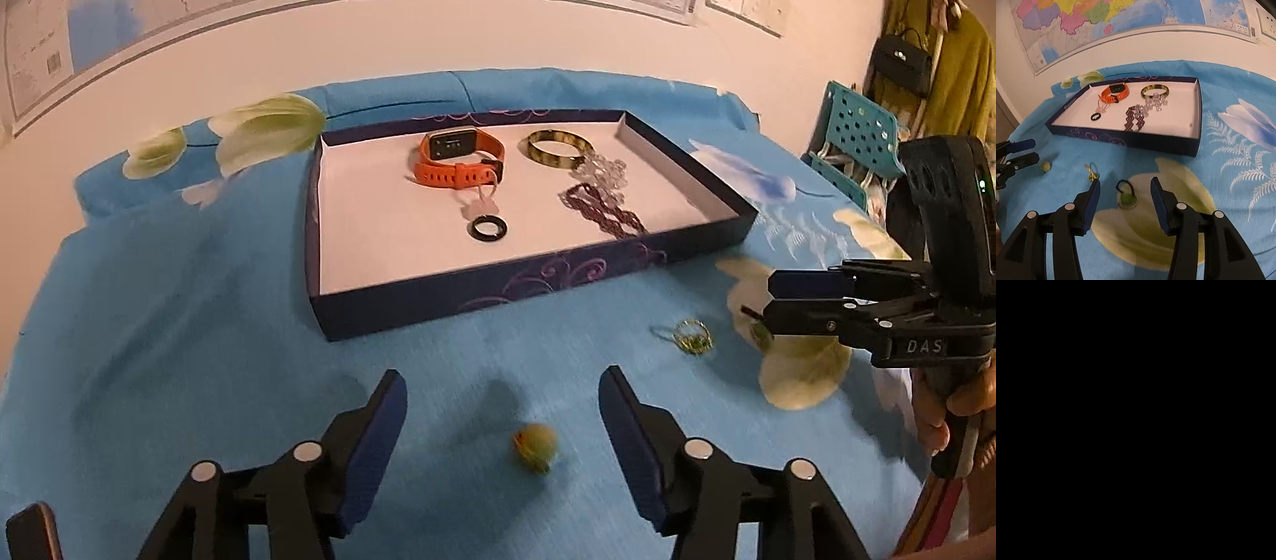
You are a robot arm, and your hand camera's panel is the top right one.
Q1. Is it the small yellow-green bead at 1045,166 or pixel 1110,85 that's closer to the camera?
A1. The small yellow-green bead at 1045,166.

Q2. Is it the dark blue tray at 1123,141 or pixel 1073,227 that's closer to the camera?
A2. Pixel 1073,227.

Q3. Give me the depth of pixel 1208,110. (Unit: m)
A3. ~0.204 m.

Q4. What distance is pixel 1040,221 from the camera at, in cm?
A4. ~5.5 cm.

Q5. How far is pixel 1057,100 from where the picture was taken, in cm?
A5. ~42.1 cm.

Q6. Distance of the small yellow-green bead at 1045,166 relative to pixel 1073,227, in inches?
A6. ~6.9 in.

